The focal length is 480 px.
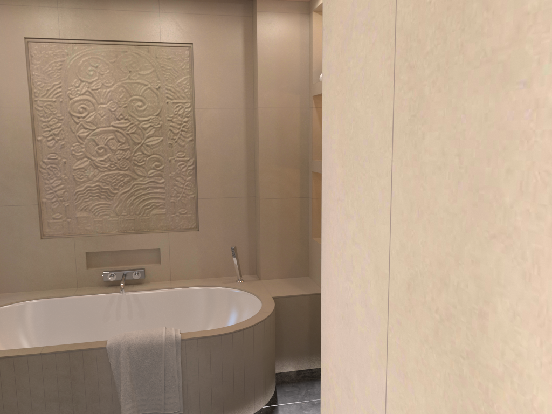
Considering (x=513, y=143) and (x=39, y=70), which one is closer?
(x=513, y=143)

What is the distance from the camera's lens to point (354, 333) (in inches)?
21.6

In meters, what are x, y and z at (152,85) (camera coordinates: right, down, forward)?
(-0.85, -0.84, 3.31)

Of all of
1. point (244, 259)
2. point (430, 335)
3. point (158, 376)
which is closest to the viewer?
point (430, 335)

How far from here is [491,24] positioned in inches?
11.8

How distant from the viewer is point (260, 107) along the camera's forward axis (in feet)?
10.9

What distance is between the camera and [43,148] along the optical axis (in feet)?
10.5

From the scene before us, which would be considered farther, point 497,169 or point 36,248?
point 36,248

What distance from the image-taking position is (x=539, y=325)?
0.27 meters

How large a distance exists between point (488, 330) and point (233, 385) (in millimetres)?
2508

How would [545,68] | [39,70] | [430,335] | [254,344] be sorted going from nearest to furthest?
[545,68]
[430,335]
[254,344]
[39,70]

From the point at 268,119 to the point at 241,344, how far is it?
155 centimetres

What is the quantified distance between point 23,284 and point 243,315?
1524mm

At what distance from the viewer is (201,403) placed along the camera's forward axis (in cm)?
257

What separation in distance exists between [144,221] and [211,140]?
0.76 meters

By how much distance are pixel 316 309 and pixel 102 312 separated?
1.44 m

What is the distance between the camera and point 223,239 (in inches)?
140

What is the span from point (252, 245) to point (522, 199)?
3.35 m

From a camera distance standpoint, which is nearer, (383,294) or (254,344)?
(383,294)

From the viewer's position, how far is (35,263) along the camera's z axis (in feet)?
10.7

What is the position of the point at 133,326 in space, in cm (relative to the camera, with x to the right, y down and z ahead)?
(-96, 81, 324)

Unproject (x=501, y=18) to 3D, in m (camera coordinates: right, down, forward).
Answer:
(0.14, -0.12, 0.29)

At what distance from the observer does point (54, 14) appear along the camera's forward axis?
10.1 ft
